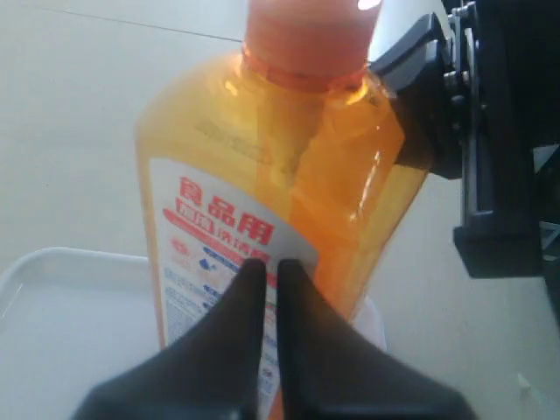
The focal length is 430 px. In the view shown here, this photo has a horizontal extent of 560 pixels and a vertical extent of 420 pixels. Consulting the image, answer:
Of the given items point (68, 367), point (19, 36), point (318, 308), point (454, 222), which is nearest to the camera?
point (318, 308)

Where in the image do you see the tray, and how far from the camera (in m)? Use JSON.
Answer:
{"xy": [52, 272], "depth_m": 0.307}

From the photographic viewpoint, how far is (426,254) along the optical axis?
35.4 centimetres

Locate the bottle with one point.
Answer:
[263, 175]

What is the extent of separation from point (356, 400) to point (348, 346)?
19mm

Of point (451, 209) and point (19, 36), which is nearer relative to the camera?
point (451, 209)

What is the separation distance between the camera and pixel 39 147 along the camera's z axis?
38.6 cm

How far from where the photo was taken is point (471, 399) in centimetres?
27.7

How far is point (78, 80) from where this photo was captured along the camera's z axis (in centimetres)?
46.1

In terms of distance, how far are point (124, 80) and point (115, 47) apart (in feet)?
0.231

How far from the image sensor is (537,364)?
0.298 metres

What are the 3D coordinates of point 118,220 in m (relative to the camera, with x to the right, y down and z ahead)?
(-0.127, 0.024, 0.344)

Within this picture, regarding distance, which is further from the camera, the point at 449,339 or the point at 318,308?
the point at 449,339

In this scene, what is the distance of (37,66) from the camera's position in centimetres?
47.0

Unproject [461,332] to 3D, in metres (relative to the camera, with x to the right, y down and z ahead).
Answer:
(0.130, 0.100, 0.309)

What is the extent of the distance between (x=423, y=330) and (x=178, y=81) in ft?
1.165

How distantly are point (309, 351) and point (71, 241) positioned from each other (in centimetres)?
29.6

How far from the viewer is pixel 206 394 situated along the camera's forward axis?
0.060 metres

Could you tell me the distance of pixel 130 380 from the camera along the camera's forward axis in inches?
2.49
